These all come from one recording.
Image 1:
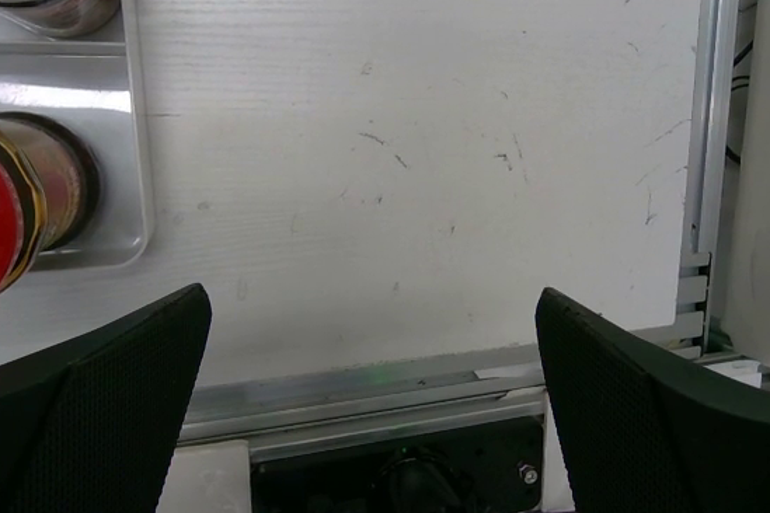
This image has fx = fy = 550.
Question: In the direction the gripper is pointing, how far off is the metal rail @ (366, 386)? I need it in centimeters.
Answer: 7.3 centimetres

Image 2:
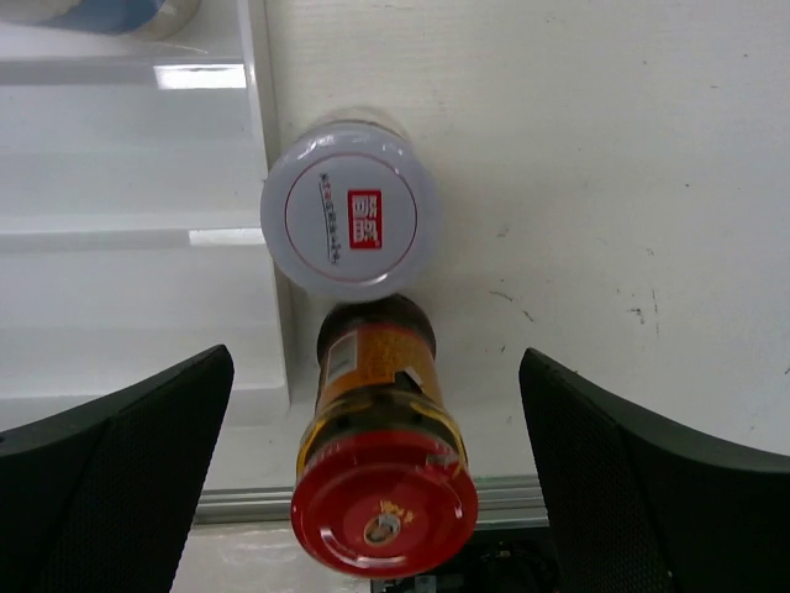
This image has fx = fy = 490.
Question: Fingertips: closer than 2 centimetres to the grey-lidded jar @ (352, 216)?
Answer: no

